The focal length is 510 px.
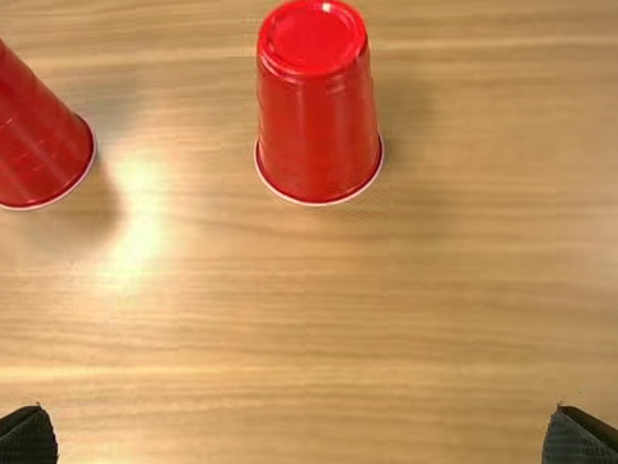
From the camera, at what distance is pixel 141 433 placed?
1.009 feet

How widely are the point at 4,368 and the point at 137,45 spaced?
0.953 ft

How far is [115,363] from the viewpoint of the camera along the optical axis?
1.076ft

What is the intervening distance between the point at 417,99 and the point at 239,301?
0.21m

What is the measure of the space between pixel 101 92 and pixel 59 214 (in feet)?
0.39

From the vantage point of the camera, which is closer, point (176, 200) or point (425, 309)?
point (425, 309)

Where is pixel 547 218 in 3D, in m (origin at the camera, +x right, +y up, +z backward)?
(0.167, 0.009, -0.360)

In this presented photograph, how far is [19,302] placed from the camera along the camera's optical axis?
350mm

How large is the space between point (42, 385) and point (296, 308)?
0.17 m

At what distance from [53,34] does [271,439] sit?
0.41 metres

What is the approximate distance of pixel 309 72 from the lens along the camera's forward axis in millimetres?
281

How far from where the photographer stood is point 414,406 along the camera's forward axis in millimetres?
308

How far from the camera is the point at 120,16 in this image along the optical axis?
472 mm

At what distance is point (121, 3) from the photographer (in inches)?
18.89

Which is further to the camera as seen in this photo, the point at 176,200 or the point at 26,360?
the point at 176,200

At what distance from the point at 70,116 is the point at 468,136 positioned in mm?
304

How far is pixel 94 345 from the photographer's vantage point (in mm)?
334

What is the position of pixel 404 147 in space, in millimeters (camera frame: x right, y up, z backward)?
(72, 64, -392)

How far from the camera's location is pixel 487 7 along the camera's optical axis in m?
0.45

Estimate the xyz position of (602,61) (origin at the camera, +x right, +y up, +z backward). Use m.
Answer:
(0.238, 0.139, -0.420)

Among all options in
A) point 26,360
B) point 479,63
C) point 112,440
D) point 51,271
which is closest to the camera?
point 112,440

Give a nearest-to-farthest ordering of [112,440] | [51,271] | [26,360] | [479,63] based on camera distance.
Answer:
[112,440], [26,360], [51,271], [479,63]
